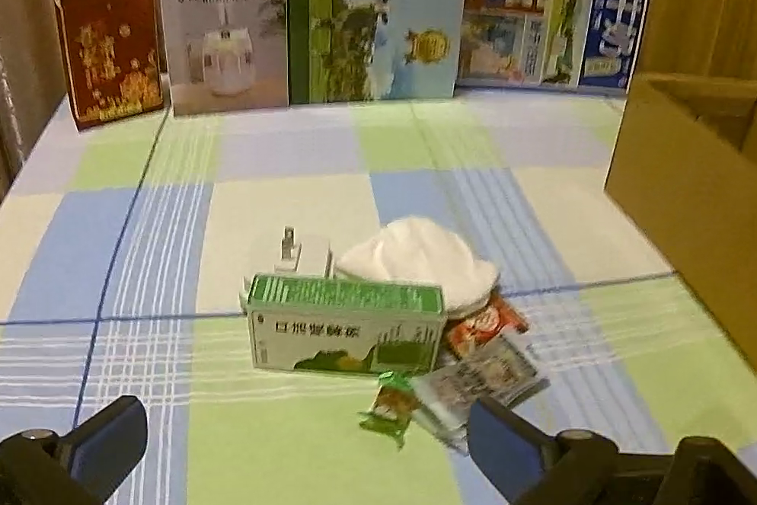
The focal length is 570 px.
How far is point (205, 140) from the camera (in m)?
0.581
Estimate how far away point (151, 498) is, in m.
0.283
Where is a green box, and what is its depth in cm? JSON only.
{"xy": [308, 324], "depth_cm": 32.7}
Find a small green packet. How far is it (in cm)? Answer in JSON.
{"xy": [388, 417], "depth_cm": 31.0}
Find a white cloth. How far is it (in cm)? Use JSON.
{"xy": [409, 248], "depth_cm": 37.9}
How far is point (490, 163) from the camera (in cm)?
54.8
